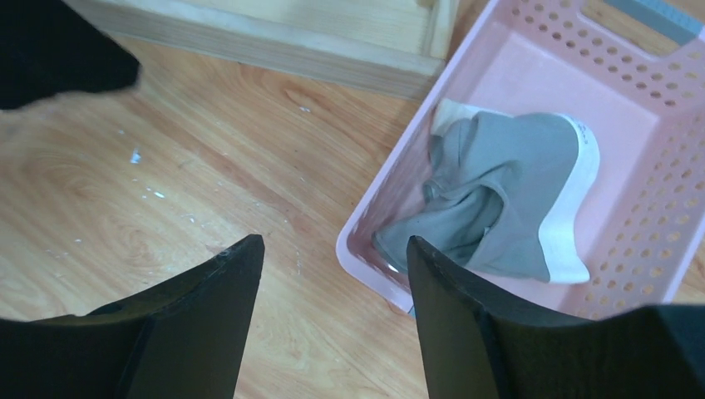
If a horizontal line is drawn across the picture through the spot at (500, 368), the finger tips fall above it.
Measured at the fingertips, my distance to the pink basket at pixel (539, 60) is 315 mm.
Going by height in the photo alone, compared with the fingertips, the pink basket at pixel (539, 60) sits higher.
